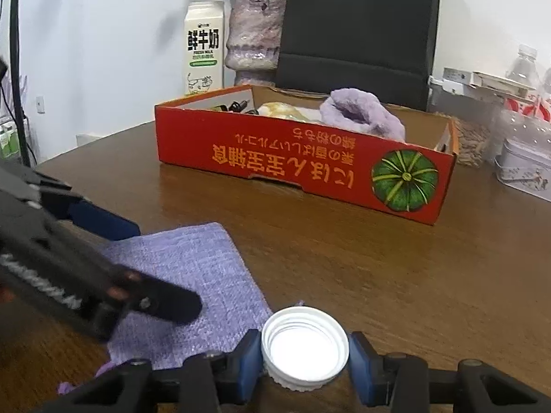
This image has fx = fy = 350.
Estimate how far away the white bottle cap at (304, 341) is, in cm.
15.1
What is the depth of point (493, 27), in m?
0.437
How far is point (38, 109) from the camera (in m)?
1.177
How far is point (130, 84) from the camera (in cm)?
86.1
